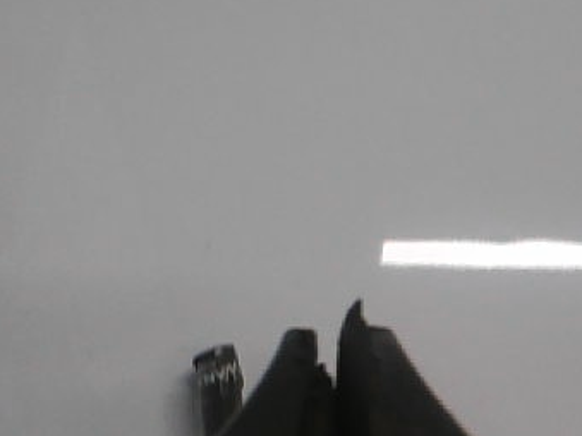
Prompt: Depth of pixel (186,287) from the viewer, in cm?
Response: 42.1

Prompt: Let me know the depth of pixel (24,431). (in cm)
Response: 42.0

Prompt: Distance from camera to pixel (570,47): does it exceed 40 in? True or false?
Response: False

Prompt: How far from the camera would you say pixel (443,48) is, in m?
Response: 0.423

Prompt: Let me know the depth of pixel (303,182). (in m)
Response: 0.422

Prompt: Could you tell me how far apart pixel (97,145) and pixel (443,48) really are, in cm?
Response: 18.2

